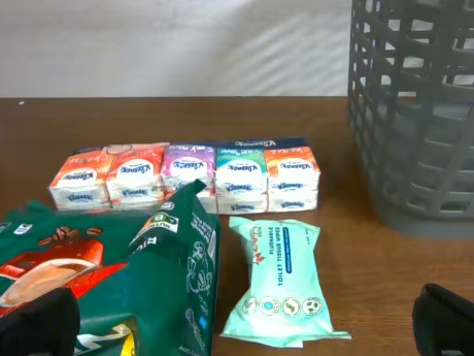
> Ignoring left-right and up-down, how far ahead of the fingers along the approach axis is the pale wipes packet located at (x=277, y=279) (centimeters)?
12.7 cm
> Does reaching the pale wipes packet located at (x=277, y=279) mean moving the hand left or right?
right
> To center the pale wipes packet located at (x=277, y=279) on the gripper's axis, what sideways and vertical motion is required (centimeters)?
2.0 cm right; 10.2 cm down
